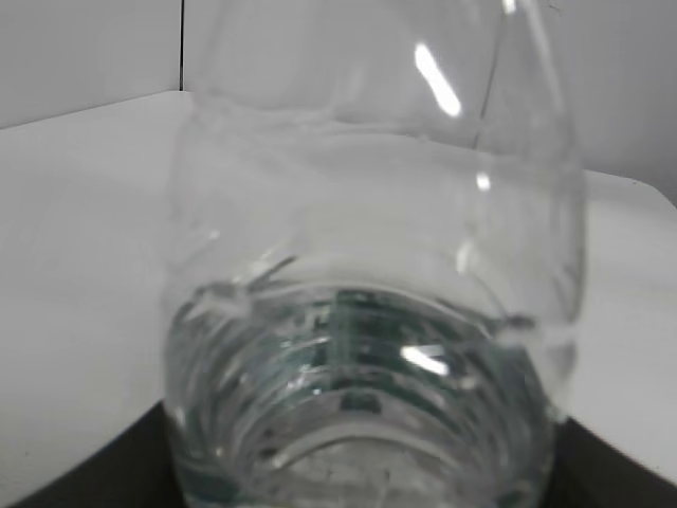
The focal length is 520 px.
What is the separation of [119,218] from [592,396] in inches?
11.11

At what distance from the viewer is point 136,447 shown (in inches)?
3.17

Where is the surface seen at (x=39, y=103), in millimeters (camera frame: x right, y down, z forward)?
(-285, -127, 500)

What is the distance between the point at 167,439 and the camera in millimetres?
83

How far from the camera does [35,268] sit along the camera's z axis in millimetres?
264

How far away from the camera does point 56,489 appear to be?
0.070 meters

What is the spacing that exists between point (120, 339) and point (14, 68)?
0.360 m

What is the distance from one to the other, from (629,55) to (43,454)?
600 mm

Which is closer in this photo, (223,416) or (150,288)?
(223,416)

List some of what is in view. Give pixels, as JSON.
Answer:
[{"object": "bottle", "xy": [371, 319]}]

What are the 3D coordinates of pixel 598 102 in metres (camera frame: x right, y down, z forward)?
(0.280, -0.146, 0.567)

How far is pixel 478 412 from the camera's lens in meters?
0.106

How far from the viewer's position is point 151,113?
0.581 m

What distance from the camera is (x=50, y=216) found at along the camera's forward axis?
1.043 feet

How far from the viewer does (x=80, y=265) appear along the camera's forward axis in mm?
274

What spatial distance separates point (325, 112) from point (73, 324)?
0.351 meters

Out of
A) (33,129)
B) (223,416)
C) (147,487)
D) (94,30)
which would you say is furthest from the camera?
(94,30)

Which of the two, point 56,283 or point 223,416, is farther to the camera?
point 56,283
